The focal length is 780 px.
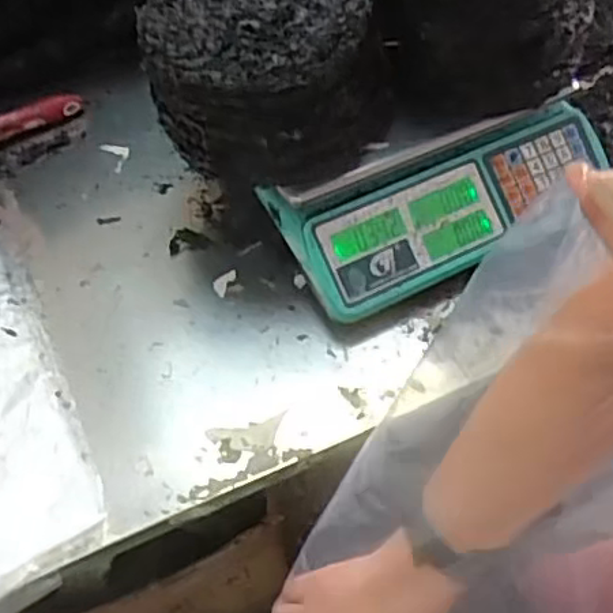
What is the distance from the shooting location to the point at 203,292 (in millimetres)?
765

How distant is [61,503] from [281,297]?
26.2 centimetres

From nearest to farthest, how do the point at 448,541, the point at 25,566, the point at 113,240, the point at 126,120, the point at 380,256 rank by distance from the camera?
the point at 448,541, the point at 25,566, the point at 380,256, the point at 113,240, the point at 126,120

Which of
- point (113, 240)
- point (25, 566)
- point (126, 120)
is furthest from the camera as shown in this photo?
point (126, 120)

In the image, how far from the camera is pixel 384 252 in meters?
0.71

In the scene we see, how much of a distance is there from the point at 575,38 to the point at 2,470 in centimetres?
63.1

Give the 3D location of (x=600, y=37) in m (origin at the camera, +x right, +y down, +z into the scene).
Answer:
(0.371, -0.341, 0.955)

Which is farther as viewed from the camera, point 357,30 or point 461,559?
point 357,30

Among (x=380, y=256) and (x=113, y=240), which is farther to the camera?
(x=113, y=240)

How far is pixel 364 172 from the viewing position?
0.71 m

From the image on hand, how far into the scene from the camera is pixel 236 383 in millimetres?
704

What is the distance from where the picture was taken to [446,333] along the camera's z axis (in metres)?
0.72

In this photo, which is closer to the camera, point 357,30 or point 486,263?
point 357,30

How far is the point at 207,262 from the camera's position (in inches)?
30.94

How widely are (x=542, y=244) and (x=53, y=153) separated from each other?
53.7cm

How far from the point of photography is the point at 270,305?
0.75m

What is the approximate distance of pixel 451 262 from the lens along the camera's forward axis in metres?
0.72

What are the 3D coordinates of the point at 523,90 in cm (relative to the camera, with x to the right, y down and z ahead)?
(20.2, -20.1, 70.9)

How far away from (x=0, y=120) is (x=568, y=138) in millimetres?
607

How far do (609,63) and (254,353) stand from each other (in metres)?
0.59

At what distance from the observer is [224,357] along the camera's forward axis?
28.42 inches

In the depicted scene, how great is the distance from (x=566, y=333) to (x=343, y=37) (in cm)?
39.0

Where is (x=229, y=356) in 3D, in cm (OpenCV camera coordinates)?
(-6.9, 4.5, 72.2)
